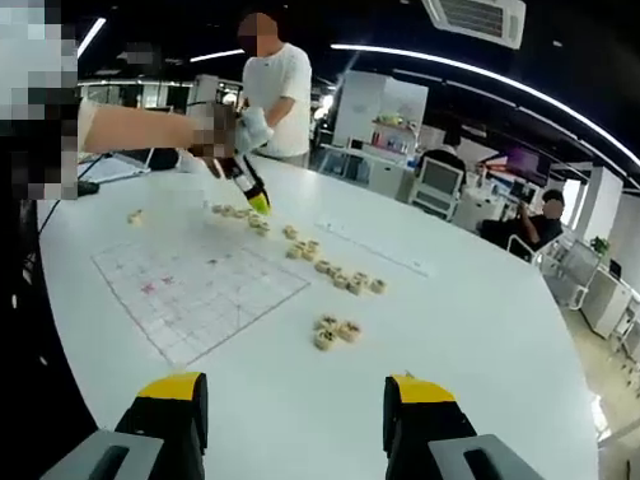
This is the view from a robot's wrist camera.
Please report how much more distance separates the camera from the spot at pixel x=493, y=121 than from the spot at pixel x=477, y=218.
5.8 feet
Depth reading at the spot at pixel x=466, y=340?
1.2 feet
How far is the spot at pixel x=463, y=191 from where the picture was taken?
8.2 feet
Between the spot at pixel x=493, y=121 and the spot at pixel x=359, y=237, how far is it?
18.9 feet
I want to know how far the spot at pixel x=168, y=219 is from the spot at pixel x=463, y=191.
9.1 feet
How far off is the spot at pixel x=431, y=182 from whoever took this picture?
8.5 feet
